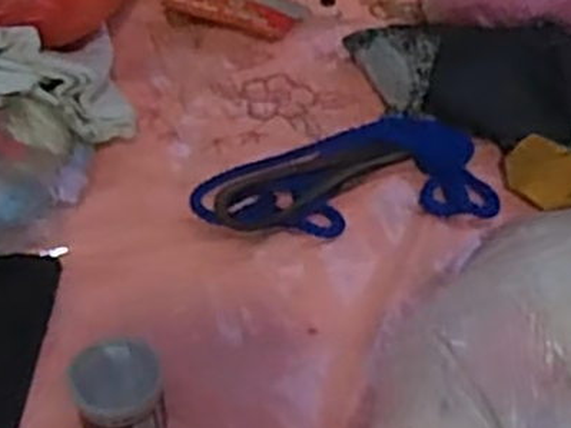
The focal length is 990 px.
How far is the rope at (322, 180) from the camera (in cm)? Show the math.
Endpoints: (189, 200), (469, 162)
Real size ~ 21.5 cm
Size in the image = sqrt((469 - 189)**2 + (200 - 162)**2) = 283 px
Distance from the camera = focal length * real size / size in the image = 990 * 21.5 / 283 = 75.2 cm
